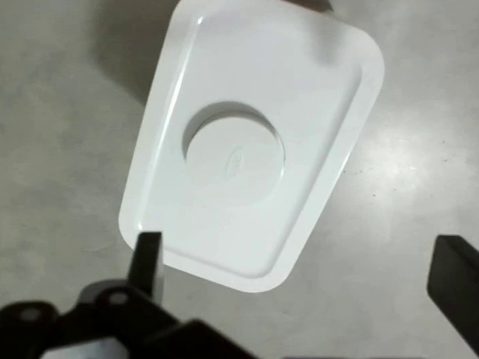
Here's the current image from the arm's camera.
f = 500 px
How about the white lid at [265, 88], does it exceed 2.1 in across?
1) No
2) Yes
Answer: 2) Yes
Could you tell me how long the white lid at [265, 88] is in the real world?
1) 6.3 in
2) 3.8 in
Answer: 1) 6.3 in
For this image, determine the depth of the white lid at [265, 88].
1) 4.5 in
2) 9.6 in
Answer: 2) 9.6 in
